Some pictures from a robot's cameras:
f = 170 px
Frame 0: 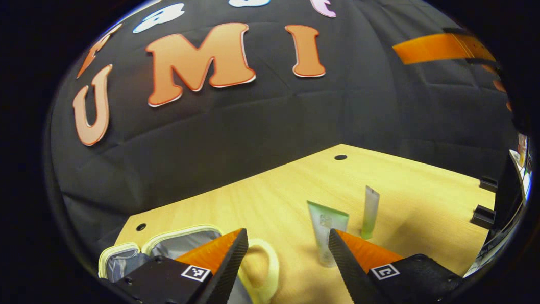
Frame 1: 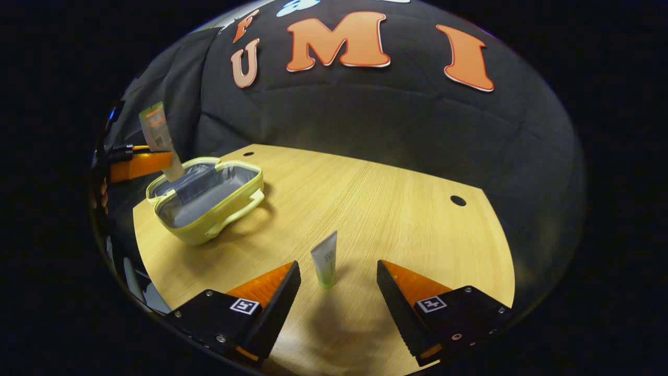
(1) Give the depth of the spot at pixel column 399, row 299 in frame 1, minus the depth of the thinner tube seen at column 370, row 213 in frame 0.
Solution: -0.131 m.
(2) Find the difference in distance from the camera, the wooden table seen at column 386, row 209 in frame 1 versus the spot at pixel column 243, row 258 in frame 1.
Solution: 0.129 m.
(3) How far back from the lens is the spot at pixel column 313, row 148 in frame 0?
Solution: 0.739 m.
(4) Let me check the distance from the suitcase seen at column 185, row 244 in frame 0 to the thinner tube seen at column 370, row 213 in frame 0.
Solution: 0.381 m.
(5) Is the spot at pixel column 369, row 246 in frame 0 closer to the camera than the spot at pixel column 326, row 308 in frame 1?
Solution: Yes.
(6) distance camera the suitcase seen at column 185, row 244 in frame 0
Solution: 0.274 m.
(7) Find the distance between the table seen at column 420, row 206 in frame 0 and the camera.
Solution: 0.239 m.
